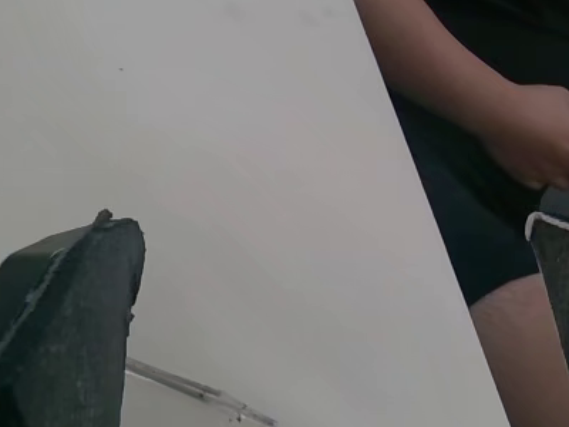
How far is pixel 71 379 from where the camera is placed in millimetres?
68

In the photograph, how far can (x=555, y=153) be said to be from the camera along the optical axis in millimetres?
588

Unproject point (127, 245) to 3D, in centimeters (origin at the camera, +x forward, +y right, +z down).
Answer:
(9.5, -2.7, 0.5)

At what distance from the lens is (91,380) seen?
0.075 m

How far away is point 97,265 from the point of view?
0.078 meters

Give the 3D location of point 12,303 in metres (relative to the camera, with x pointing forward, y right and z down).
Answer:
(0.064, -0.031, 0.010)

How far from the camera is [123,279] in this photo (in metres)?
0.093

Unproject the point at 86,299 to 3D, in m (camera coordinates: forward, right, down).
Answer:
(0.074, -0.026, 0.011)

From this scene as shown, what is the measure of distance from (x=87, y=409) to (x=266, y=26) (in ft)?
0.732

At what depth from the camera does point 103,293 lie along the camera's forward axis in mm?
81

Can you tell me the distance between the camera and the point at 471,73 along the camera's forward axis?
574 mm

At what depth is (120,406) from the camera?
0.086 m

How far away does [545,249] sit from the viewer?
98 mm
